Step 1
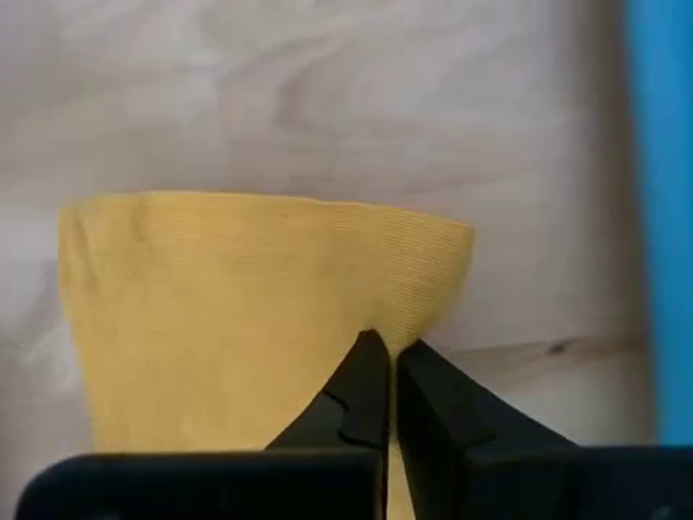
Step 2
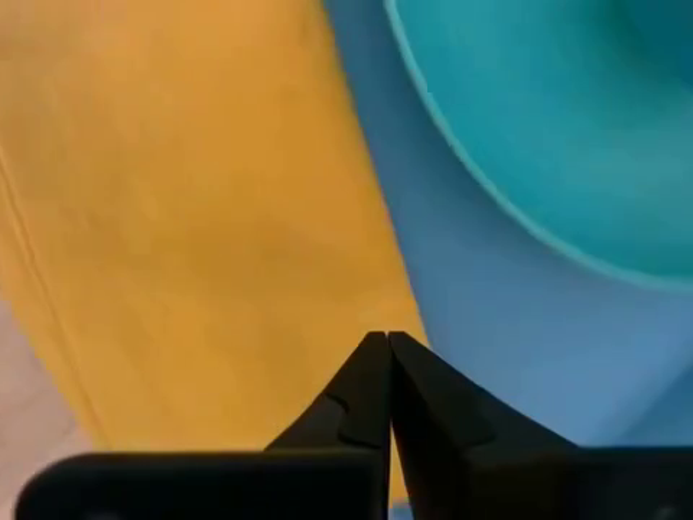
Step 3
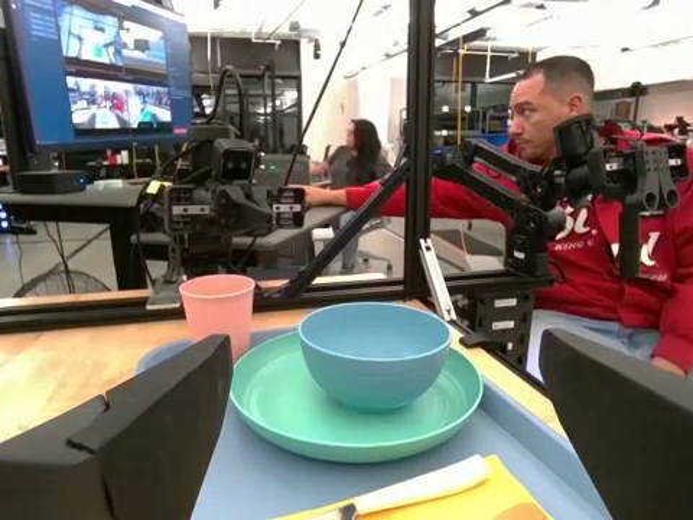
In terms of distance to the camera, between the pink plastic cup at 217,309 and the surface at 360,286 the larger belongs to the surface at 360,286.
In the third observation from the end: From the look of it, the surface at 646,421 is one hundred twenty-four millimetres from the camera.
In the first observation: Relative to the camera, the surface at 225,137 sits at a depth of one hundred forty millimetres.
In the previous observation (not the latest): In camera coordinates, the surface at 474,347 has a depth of one hundred eighty-eight millimetres.
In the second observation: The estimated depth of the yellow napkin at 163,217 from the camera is one hundred fifty-three millimetres.
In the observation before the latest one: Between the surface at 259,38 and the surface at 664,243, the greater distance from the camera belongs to the surface at 664,243.
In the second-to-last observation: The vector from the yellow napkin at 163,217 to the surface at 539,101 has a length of one hundred thirty-nine millimetres.
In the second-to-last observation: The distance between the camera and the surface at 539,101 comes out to one hundred seventy-one millimetres.
